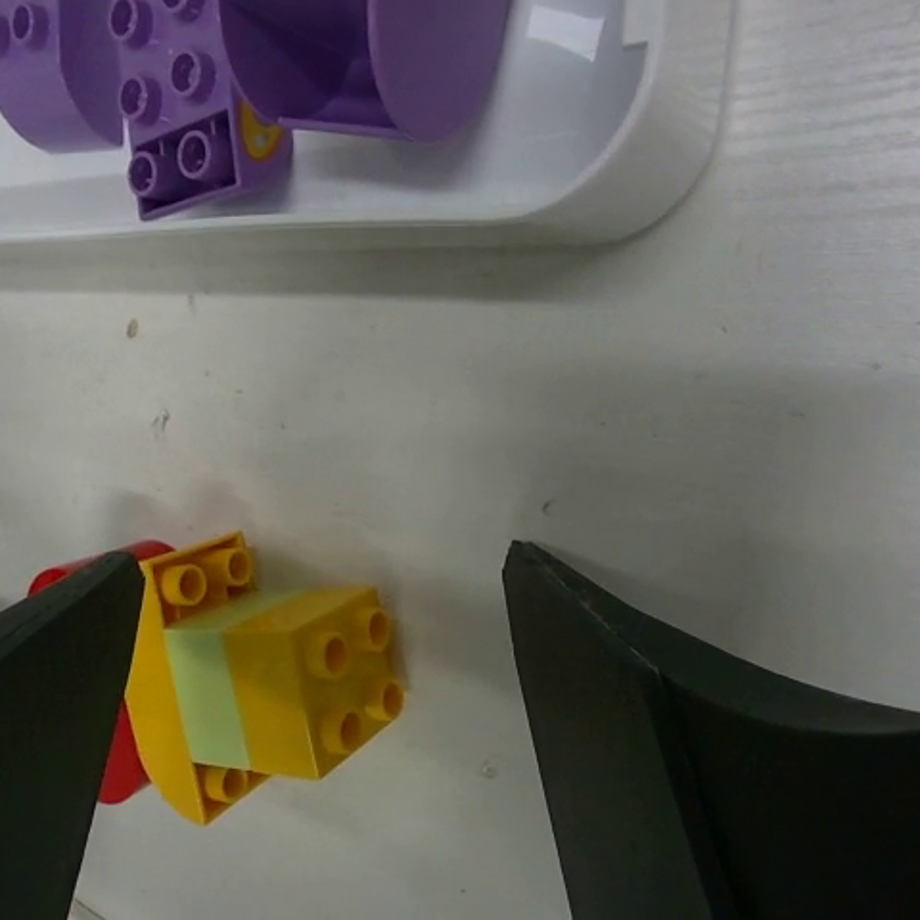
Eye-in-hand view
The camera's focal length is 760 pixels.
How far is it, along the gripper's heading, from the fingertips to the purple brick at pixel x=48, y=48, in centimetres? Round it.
Looks like 11 cm.

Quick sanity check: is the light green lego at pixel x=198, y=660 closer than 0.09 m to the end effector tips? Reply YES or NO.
YES.

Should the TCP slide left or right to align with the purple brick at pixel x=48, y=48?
Left, that's it.

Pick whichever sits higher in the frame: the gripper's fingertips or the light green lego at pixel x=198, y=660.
In the frame, the gripper's fingertips appear higher than the light green lego at pixel x=198, y=660.

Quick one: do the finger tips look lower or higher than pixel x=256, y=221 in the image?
In the image, the finger tips appear lower than pixel x=256, y=221.

